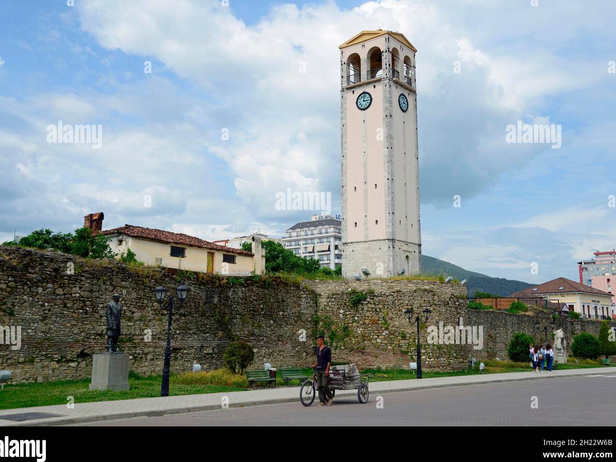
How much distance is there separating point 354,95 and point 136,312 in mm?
40883

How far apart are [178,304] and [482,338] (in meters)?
24.1

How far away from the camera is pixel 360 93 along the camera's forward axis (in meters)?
56.7

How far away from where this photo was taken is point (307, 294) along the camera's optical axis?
100 ft

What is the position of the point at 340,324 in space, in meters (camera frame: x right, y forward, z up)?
(1.75, 30.22, -5.03)

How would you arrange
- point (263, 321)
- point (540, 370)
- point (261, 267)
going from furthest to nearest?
point (261, 267), point (540, 370), point (263, 321)

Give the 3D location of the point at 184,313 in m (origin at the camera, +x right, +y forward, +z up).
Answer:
(-5.24, 23.85, -3.50)

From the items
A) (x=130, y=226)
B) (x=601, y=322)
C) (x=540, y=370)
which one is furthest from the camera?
(x=601, y=322)

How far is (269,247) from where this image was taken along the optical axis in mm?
66922

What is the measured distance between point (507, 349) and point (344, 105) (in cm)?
2899

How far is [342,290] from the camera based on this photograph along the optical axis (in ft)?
101

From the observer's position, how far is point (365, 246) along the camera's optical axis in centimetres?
5513

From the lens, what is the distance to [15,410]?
41.5ft

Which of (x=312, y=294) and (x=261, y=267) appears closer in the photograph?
(x=312, y=294)

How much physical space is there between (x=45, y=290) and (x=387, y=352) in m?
17.0

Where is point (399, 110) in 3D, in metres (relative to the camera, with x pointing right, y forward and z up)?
(9.16, 56.28, 12.14)

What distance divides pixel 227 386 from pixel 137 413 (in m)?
6.59

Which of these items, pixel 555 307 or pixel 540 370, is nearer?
pixel 540 370

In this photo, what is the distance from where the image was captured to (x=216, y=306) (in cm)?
2533

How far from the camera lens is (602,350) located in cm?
4823

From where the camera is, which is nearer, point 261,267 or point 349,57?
point 261,267

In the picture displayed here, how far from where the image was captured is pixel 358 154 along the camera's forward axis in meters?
55.7
